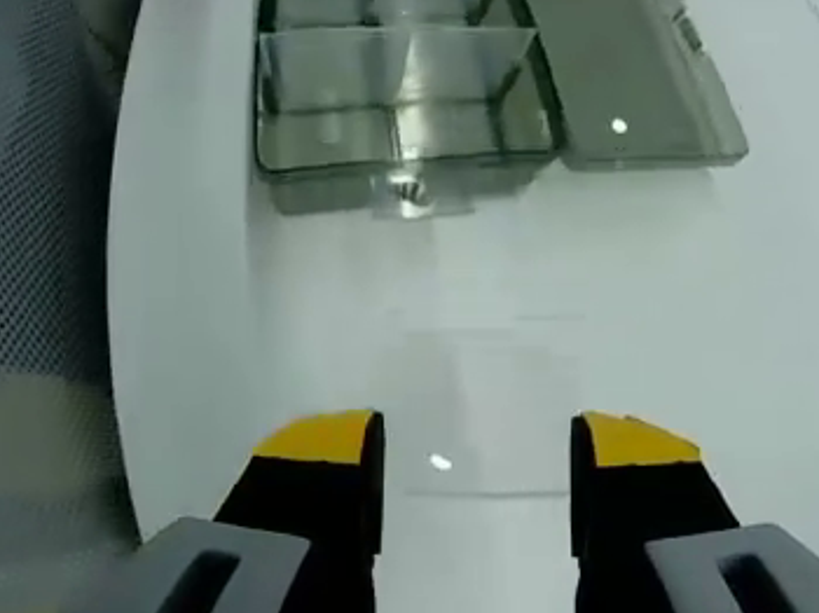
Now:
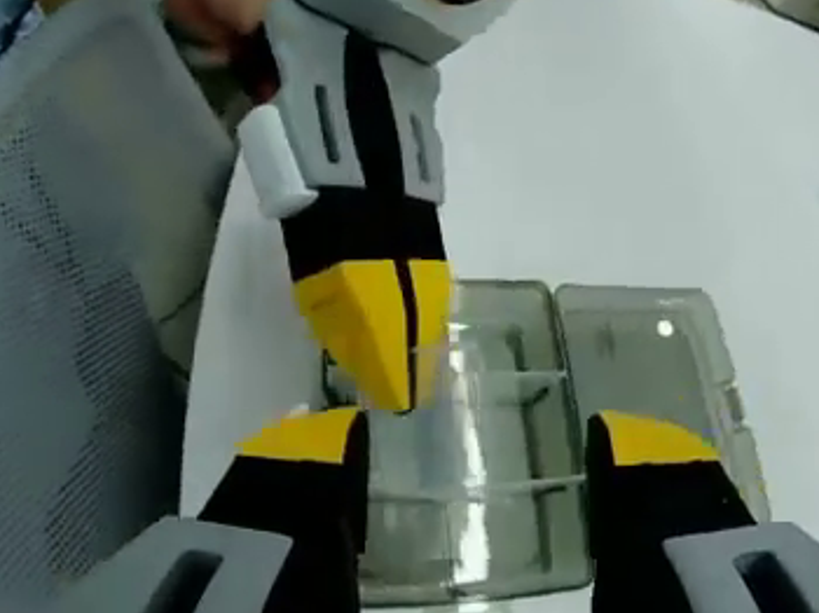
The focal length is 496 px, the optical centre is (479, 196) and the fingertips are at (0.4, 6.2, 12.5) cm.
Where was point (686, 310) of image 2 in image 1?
out of view
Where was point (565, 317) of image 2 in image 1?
out of view
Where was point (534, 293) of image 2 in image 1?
out of view
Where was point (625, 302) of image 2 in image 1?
out of view
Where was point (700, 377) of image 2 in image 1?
[649, 11]
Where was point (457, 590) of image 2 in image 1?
[406, 184]
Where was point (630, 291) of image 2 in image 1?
out of view
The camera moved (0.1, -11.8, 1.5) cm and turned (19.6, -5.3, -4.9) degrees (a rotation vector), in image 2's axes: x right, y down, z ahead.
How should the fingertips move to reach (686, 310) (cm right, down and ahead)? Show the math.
Same point in image 1: out of view, so can't triangulate
Depth ≈ 29.2 cm
Right of the camera ≈ 13.3 cm
Down from the camera ≈ 7.3 cm
From the fingertips = (right, down, depth) - fingertips = (13.3, 7.3, 29.2) - (0.4, 6.2, 12.5) = (12.9, 1.1, 16.7) cm
If I closed now, would that point be between the fingertips? no
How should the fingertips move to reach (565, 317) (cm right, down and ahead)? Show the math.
Same point in image 1: out of view, so can't triangulate
Depth ≈ 26.9 cm
Right of the camera ≈ 4.8 cm
Down from the camera ≈ 6.8 cm
From the fingertips = (right, down, depth) - fingertips = (4.8, 6.8, 26.9) - (0.4, 6.2, 12.5) = (4.4, 0.6, 14.4) cm
If I closed now, would that point be between the fingertips? no
